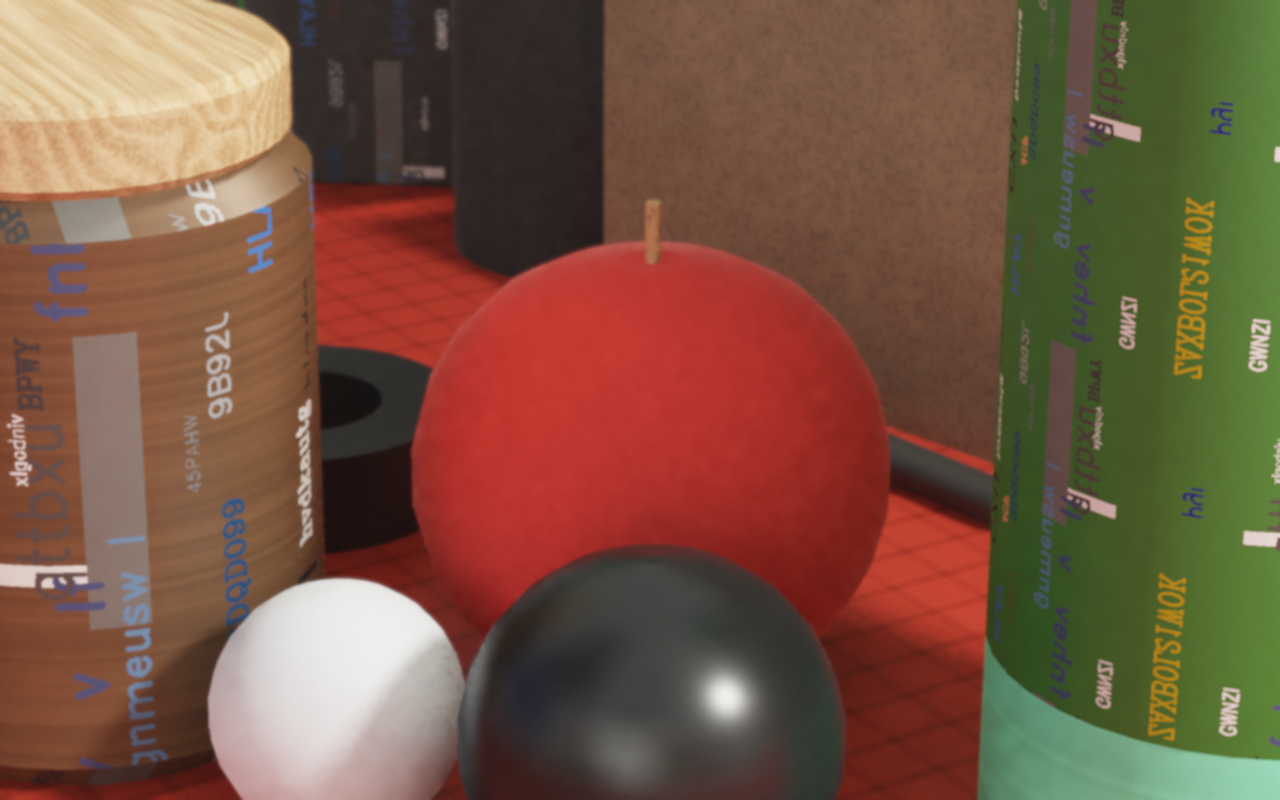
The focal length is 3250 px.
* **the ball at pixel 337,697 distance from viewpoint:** 482mm
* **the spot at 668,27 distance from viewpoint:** 679mm
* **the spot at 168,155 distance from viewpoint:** 484mm
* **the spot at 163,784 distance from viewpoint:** 520mm
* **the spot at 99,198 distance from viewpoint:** 484mm
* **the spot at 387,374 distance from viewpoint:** 637mm
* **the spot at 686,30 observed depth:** 676mm
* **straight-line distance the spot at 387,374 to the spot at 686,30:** 101mm
